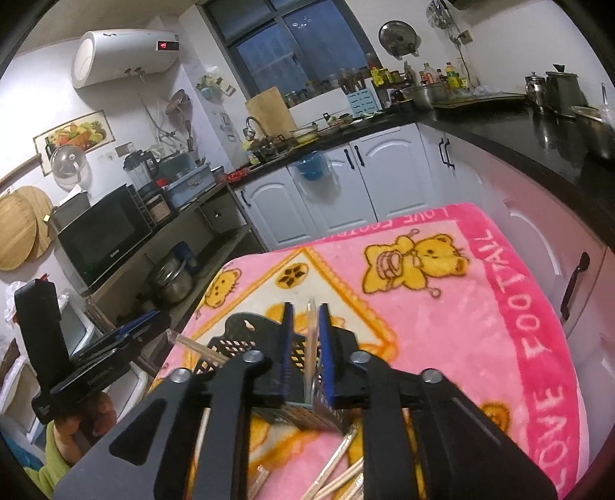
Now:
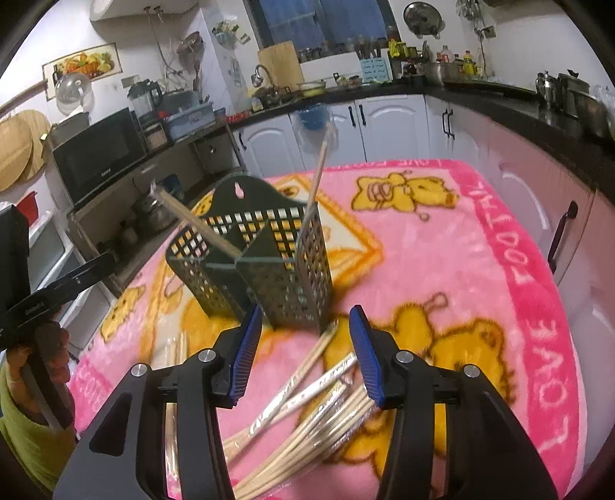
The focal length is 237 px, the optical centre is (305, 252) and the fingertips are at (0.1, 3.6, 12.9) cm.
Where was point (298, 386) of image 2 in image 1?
[328, 478]
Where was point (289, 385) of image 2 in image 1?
[320, 477]
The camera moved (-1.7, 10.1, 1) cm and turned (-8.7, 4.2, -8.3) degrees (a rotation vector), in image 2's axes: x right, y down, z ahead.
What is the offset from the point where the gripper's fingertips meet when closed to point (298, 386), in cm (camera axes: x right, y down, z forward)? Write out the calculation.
In image 1: (328, 478)
Lens distortion: too large to triangulate
Depth ≈ 20.6 cm
Right of the camera ≈ -0.7 cm
Down from the camera ≈ 13.2 cm
From the fingertips = (right, down, depth) - fingertips = (-0.7, 13.2, 20.6) - (0.1, 3.6, 12.9) = (-0.8, 9.6, 7.7) cm
Is that point where the fingertips would close? no
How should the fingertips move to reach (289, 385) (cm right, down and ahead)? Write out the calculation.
In image 1: (320, 477)
Lens distortion: too large to triangulate
Depth ≈ 20.7 cm
Right of the camera ≈ -1.6 cm
Down from the camera ≈ 13.1 cm
From the fingertips = (right, down, depth) - fingertips = (-1.6, 13.1, 20.7) - (0.1, 3.6, 12.9) = (-1.7, 9.5, 7.8) cm
Is that point where the fingertips would close? no
